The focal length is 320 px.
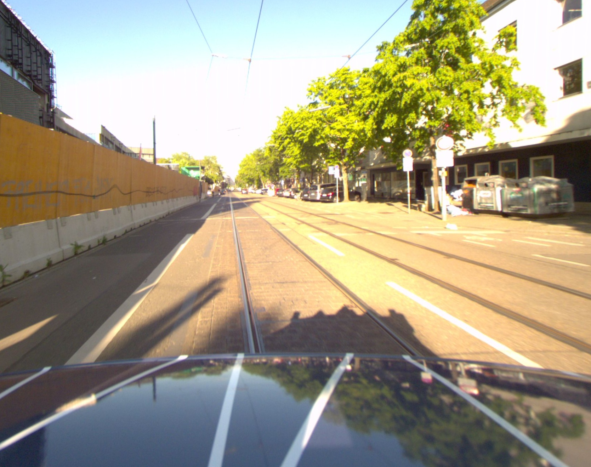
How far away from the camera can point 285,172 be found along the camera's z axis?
5690 centimetres

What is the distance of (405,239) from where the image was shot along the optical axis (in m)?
10.3

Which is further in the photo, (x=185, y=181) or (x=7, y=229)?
(x=185, y=181)

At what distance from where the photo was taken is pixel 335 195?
3140 centimetres

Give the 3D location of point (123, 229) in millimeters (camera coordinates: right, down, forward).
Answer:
(-6423, -100, 11112)

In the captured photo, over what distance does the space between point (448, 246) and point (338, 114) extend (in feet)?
65.3

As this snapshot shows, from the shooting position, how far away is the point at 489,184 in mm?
15387

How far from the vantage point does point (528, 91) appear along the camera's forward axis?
1423 centimetres

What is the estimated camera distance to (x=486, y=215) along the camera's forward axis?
15985mm

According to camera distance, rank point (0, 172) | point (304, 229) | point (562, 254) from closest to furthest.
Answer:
point (0, 172) < point (562, 254) < point (304, 229)

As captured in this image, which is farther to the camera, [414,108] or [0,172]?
[414,108]

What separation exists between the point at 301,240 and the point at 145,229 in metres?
7.75

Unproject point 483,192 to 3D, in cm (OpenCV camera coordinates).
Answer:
(804, -193, 1576)

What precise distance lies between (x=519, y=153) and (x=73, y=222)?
68.6 feet

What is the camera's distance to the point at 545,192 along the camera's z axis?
13.4m

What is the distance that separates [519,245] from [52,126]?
4680 cm

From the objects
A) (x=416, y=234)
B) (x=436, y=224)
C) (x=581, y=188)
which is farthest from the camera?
(x=581, y=188)

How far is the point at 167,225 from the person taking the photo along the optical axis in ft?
49.0

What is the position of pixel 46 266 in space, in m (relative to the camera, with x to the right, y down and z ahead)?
(-5.32, 0.73, 6.20)

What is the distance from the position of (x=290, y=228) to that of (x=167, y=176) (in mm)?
10531

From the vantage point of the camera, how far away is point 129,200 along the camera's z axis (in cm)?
1225

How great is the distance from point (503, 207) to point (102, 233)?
15501 millimetres

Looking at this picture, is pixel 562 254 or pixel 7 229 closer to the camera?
pixel 7 229
